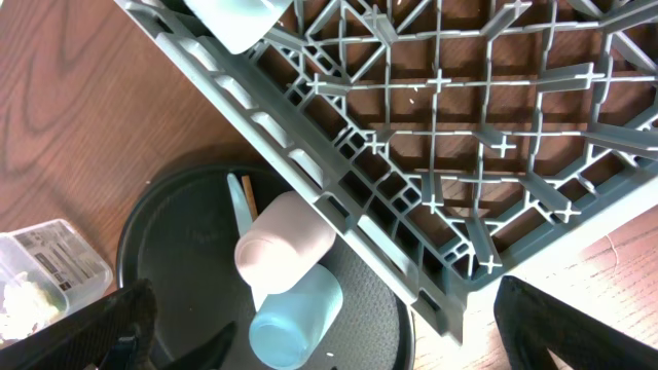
Q: Are you pointing at the cup at (239,20) closely enough that the miss is under 5 centimetres? Yes or no?
A: No
Q: Would the gripper still be short of the cup at (239,20) after advancing 8 centimetres in the direction it points? Yes or no?
A: Yes
